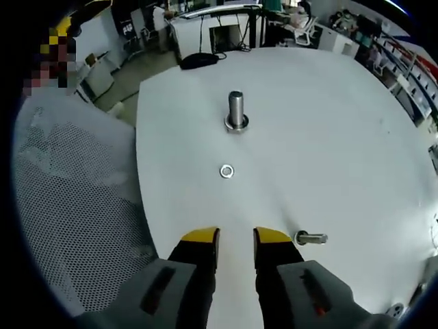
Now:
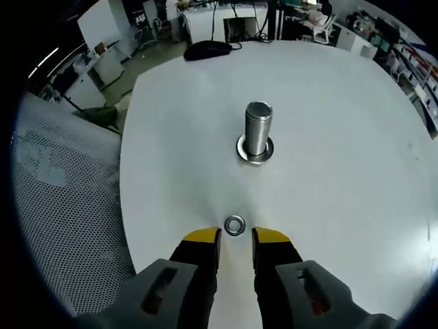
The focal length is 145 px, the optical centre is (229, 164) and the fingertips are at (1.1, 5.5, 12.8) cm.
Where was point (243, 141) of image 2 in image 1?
[229, 117]
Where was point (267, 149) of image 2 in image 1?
[245, 121]
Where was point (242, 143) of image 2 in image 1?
[228, 119]
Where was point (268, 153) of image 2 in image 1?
[245, 123]
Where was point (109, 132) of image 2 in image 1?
[125, 125]
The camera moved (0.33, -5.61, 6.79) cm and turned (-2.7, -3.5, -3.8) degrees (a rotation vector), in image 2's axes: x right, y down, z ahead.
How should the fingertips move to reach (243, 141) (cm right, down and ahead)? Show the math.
Match in image 1: (229, 117)
Lens distortion: too large to triangulate
Estimated depth ~ 14.0 cm
Right of the camera = (x - centre x) * depth / focal length = (243 - 229) * 14.0 / 145 = 1.4 cm
Down from the camera = (y - centre y) * depth / focal length = (141 - 164) * 14.0 / 145 = -2.2 cm
Offset = (right, down, depth) - fingertips = (1.4, -2.2, 14.0) - (1.1, 5.5, 12.8) = (0.3, -7.7, 1.2) cm
Would the fingertips close on that exact spot? no
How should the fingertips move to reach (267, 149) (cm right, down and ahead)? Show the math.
Match in image 1: (245, 121)
Lens distortion: too large to triangulate
Estimated depth ~ 13.4 cm
Right of the camera = (x - centre x) * depth / focal length = (267 - 229) * 13.4 / 145 = 3.5 cm
Down from the camera = (y - centre y) * depth / focal length = (149 - 164) * 13.4 / 145 = -1.4 cm
Offset = (right, down, depth) - fingertips = (3.5, -1.4, 13.4) - (1.1, 5.5, 12.8) = (2.4, -6.9, 0.6) cm
Would the fingertips close on that exact spot? no
